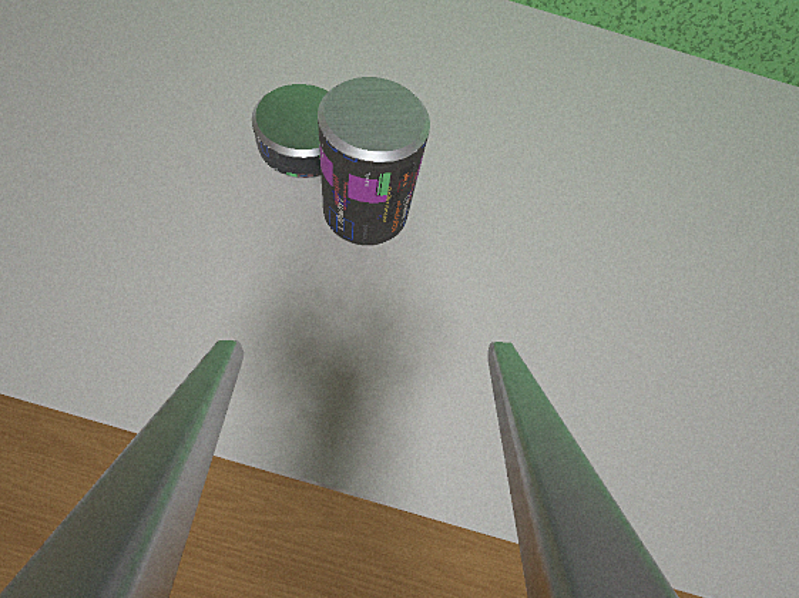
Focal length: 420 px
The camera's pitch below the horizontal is 65 deg.
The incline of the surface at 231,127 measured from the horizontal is 0 deg.
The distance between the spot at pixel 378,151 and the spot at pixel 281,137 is 13.1 cm.
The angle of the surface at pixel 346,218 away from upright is 0 deg.
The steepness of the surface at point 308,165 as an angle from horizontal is 90 deg.
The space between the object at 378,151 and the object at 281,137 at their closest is 1.2 cm.
